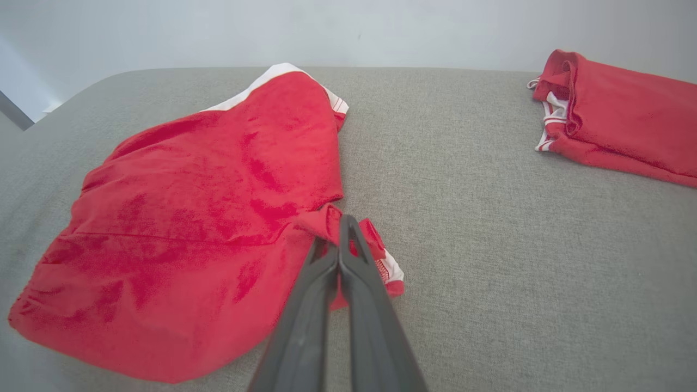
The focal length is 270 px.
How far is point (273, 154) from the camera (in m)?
0.247
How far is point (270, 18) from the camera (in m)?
0.540
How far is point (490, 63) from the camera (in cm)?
50.6
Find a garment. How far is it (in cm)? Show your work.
Pixel: (207, 218)
Endpoints: (95, 365), (310, 76)
Size in the image = √((310 - 95)² + (365 - 76)²) = 360 px
Physical size ≈ 28.8 cm
Depth = focal length × physical size / size in the image = 270 × 28.8 / 360 = 21.6 cm
